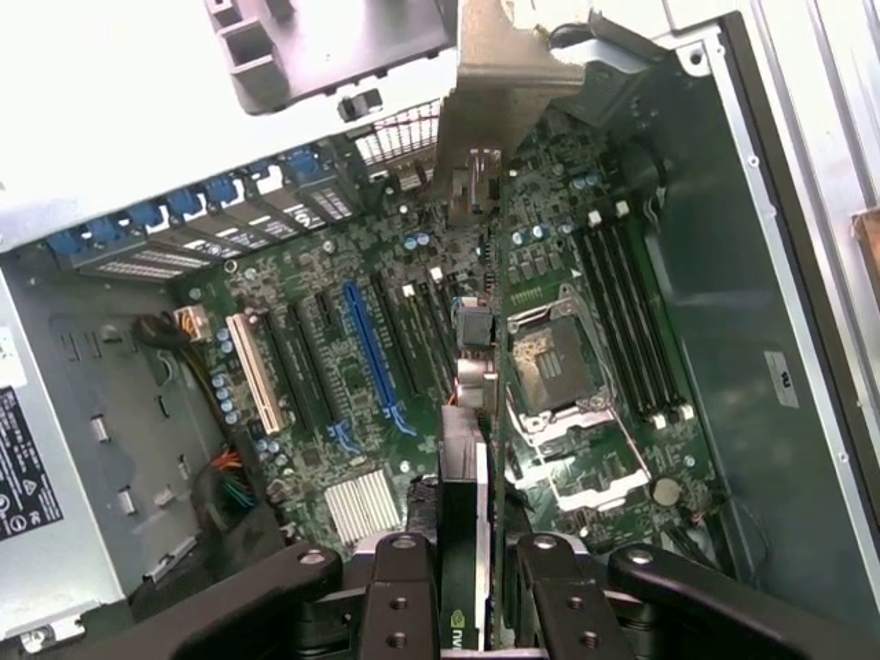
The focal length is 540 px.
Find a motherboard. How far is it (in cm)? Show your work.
Location: (332, 343)
Endpoints: (263, 478), (660, 299)
Apparent span = sqrt((660 - 263)^2 + (478 - 299)^2) = 435 px
True span ≈ 30.9 cm
Depth = focal length * true span / apparent span = 540 * 30.9 / 435 = 38.4 cm
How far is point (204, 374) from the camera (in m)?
0.380
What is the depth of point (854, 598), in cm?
26.3
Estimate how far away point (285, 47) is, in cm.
38.8
